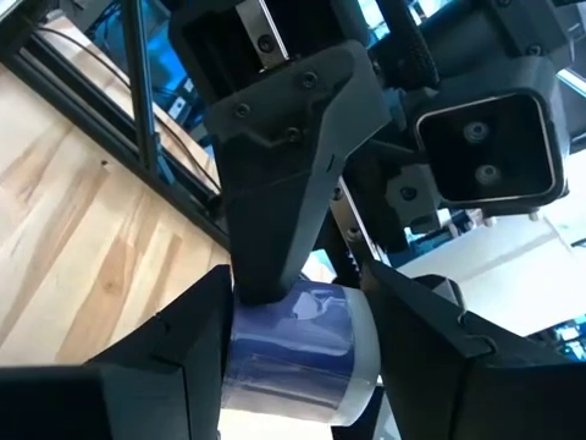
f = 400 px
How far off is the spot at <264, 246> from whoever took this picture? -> Estimated at 0.094m.
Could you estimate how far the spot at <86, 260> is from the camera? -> The spot at <86, 260> sits about 0.414m away.
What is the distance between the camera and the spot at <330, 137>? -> 0.116m, roughly.
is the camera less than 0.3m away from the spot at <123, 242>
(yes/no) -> No
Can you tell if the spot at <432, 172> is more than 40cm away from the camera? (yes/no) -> No
